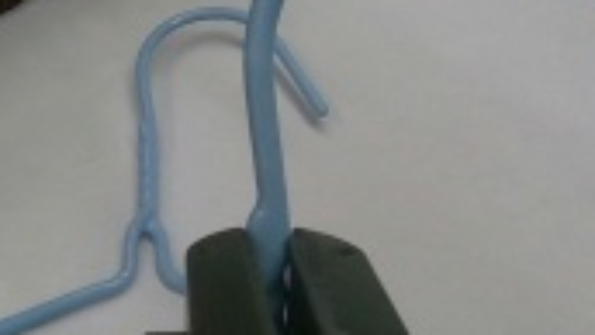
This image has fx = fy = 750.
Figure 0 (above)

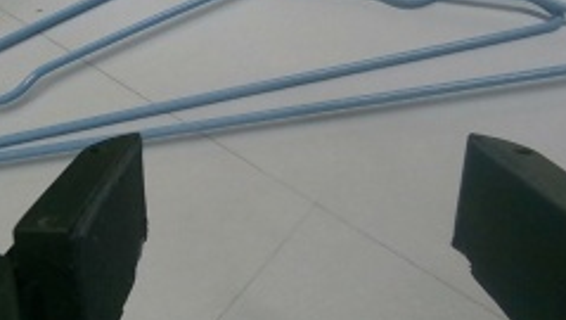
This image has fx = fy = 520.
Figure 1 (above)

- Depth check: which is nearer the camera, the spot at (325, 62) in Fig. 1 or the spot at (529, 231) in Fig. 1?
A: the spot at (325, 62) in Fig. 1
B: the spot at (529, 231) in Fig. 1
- B
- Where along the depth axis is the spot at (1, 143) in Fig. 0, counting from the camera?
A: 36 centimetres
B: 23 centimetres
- B
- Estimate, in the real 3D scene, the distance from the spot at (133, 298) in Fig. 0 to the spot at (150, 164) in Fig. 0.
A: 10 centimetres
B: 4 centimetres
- B
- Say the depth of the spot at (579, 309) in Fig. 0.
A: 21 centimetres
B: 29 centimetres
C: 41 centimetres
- A
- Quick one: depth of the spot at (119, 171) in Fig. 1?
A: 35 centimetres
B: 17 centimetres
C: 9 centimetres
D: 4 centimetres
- C
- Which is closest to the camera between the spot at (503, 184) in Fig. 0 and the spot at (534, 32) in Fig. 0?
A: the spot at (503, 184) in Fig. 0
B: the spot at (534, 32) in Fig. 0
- A
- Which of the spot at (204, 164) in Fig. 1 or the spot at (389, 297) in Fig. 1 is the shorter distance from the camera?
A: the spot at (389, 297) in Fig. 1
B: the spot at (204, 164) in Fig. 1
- A
